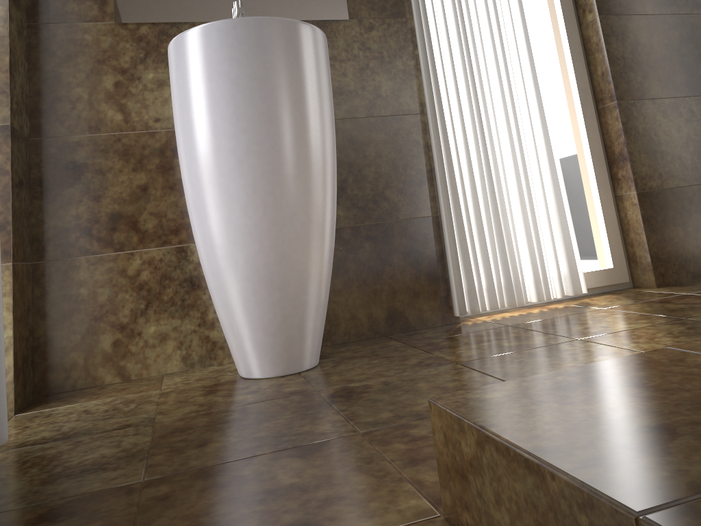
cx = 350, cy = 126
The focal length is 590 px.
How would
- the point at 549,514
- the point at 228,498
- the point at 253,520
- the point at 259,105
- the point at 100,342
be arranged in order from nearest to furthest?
the point at 549,514 → the point at 253,520 → the point at 228,498 → the point at 259,105 → the point at 100,342

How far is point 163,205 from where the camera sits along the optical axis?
1789 millimetres

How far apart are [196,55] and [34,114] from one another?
599 millimetres

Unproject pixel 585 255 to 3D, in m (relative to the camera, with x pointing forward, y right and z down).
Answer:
(4.60, 1.83, 1.00)

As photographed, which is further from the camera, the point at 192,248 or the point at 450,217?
the point at 450,217

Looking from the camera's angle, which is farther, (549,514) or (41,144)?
(41,144)

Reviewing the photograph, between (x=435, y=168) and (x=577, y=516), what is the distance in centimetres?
161

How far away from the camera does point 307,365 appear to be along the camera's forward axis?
1.50 meters

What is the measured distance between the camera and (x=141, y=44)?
1875 mm

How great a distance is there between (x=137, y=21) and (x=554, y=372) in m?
1.61

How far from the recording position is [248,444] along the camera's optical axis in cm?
98

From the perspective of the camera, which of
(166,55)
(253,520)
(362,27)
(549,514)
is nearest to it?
(549,514)

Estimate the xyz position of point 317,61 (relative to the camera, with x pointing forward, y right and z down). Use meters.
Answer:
(1.61, -0.09, -0.18)

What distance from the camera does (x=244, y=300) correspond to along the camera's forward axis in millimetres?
1457

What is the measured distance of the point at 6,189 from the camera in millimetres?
1506

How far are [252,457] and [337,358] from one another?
71cm

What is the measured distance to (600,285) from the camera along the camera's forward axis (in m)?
2.23

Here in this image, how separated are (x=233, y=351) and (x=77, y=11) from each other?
1.13 metres

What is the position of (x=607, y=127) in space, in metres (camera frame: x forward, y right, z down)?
(2.37, 1.03, 0.00)

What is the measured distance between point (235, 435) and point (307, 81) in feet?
2.76

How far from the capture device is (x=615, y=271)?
2.26 meters

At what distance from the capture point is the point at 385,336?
6.15ft

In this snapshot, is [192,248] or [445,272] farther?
[445,272]
